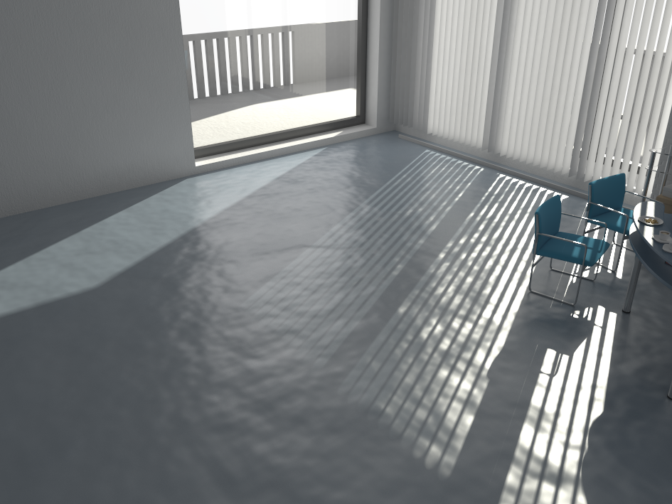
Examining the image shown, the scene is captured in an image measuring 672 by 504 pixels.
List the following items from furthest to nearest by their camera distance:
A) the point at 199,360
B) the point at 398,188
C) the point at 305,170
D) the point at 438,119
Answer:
1. the point at 438,119
2. the point at 305,170
3. the point at 398,188
4. the point at 199,360

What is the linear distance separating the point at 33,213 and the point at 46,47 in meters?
1.74

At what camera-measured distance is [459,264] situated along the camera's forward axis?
574 centimetres

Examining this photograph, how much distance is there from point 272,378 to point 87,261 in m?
2.51

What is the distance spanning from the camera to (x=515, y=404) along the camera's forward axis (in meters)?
4.02

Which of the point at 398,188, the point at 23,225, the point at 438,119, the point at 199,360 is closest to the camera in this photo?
the point at 199,360

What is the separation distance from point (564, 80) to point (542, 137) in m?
0.74

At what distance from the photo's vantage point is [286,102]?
8.76 m

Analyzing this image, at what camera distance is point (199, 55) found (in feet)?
25.4

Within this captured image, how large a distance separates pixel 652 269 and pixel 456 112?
4854mm

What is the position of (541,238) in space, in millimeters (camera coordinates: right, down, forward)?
(1660, -109, 5107)

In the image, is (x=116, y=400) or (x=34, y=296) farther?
(x=34, y=296)

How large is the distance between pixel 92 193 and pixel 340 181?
2.89 meters

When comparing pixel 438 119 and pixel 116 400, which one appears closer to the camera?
pixel 116 400

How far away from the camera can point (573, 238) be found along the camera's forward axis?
5.29m

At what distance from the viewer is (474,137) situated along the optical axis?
839 centimetres

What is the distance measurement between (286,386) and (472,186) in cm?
423

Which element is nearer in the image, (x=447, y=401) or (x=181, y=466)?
(x=181, y=466)

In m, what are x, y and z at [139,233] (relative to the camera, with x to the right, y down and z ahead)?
(-1.97, -0.19, 6.33)

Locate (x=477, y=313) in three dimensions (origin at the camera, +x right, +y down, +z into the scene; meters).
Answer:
(1.11, 0.49, 4.98)

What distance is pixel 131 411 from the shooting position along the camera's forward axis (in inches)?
156

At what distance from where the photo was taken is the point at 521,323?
486cm

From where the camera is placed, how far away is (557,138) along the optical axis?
746cm
